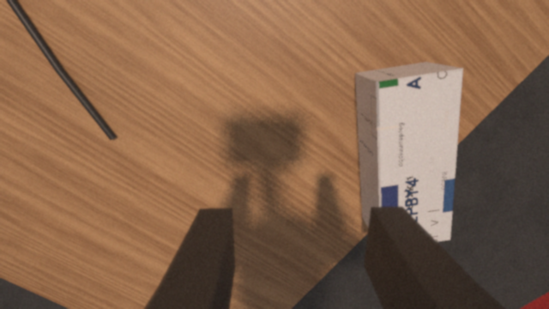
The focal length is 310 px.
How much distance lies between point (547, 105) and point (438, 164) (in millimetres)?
90

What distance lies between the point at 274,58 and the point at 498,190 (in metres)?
0.17

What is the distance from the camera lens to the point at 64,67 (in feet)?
0.54

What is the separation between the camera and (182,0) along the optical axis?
0.15 metres

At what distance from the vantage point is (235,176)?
7.48 inches

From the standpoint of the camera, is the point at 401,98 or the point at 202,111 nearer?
the point at 401,98

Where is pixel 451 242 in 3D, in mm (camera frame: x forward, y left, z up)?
(216, -123, -61)

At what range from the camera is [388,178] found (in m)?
0.16

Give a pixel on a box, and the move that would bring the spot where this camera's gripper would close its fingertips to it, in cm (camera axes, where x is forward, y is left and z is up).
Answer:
(410,141), offset (5.7, -5.7, 3.1)

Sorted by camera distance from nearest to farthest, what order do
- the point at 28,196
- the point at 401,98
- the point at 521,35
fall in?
the point at 401,98 < the point at 521,35 < the point at 28,196

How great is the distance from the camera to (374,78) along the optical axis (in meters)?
0.15

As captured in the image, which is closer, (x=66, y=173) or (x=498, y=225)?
(x=66, y=173)

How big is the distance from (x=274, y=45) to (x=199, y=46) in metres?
0.04

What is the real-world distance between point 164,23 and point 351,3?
3.75 inches

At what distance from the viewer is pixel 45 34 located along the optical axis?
0.516 ft

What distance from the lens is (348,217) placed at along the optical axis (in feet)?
0.67

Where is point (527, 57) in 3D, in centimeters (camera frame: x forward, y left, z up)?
(17.1, -13.9, 5.3)

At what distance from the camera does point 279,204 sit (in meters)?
0.20
